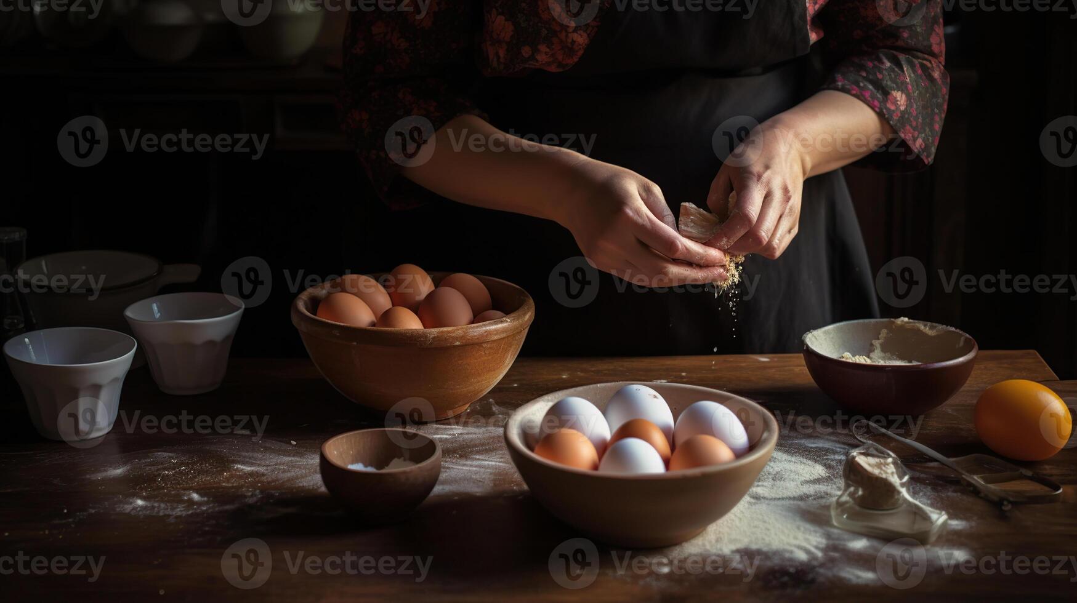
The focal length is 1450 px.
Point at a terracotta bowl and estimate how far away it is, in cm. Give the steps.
Position in the image: (641, 493)
Edge pixels: (524, 478), (762, 469)
Size in pixels = sqrt((762 - 524)^2 + (478 - 469)^2) = 238 px
Real size: about 15.8 cm
Depth = focal length * real size / size in pixels = 1450 * 15.8 / 238 = 96.3 cm
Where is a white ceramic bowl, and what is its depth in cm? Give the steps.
Position in the image: (95, 287)
Edge pixels: (26, 295), (196, 275)
Size in pixels = sqrt((196 - 26)^2 + (295 - 275)^2) = 171 px
Real size: about 15.7 cm
Depth = focal length * real size / size in pixels = 1450 * 15.7 / 171 = 133.1 cm
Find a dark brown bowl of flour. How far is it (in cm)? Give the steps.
Position in the image: (888, 364)
Edge pixels: (805, 362), (975, 364)
Size in pixels = sqrt((975 - 805)^2 + (364 - 362)^2) = 170 px
Real size: about 14.1 cm
Depth = focal length * real size / size in pixels = 1450 * 14.1 / 170 = 120.3 cm
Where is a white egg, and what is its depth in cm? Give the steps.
Position in the image: (574, 421)
Edge pixels: (527, 432), (609, 426)
Size in pixels = sqrt((609 - 527)^2 + (432 - 426)^2) = 82 px
Real size: about 5.8 cm
Depth = focal length * real size / size in pixels = 1450 * 5.8 / 82 = 102.6 cm
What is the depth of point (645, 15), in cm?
133.9
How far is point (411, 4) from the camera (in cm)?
132.9
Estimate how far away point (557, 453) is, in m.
0.978
